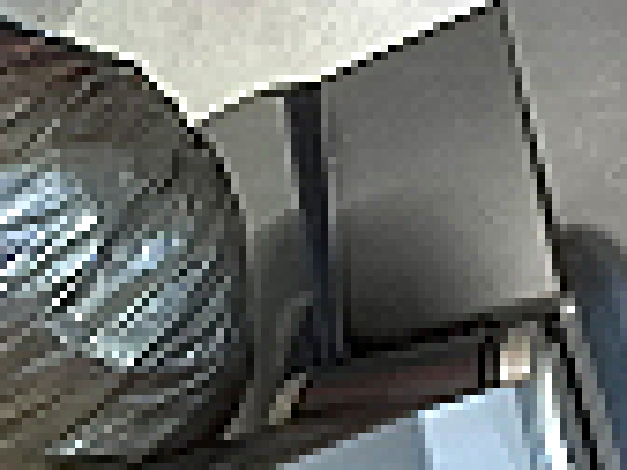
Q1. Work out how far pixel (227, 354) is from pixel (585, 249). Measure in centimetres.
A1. 21.4 cm

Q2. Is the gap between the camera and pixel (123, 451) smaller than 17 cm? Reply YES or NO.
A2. NO

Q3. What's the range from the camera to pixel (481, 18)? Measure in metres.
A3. 0.515 m

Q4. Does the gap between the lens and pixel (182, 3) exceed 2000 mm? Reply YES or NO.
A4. NO

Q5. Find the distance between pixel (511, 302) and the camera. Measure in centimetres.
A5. 44.4 cm

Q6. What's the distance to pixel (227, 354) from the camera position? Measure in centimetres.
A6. 33.6 cm

